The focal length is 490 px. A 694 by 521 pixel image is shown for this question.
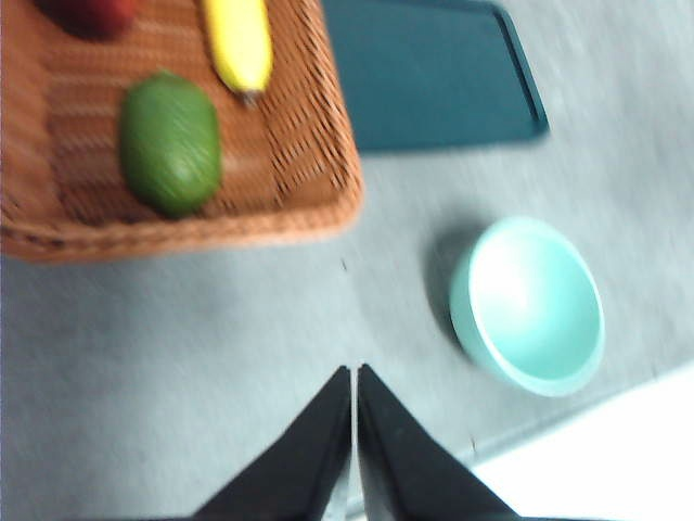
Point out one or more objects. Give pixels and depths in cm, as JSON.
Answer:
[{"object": "wicker basket", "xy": [216, 224], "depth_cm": 26.3}, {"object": "avocado", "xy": [170, 143], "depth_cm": 26.1}, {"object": "banana", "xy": [241, 45], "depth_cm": 31.5}]

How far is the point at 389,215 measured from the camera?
380 millimetres

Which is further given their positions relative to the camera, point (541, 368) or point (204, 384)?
point (541, 368)

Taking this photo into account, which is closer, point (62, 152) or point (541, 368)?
point (62, 152)

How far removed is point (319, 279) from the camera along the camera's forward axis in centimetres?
33.8

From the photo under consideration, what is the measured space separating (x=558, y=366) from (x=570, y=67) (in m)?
0.352

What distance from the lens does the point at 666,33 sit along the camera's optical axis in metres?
0.665

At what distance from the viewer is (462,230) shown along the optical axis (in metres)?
0.408

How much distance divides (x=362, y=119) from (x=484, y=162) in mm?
123

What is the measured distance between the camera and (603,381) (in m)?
0.425

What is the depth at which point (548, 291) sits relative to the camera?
0.401 meters

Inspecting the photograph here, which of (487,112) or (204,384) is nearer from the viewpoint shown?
(204,384)

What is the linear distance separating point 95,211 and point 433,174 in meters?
0.253

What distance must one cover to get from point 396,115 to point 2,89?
10.65 inches

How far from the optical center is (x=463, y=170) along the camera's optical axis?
0.428 metres

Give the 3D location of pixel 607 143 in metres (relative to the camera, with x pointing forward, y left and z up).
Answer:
(0.530, -0.270, 0.125)

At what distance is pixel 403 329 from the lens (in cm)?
35.5

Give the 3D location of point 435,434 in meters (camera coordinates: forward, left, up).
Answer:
(0.342, -0.055, -0.120)
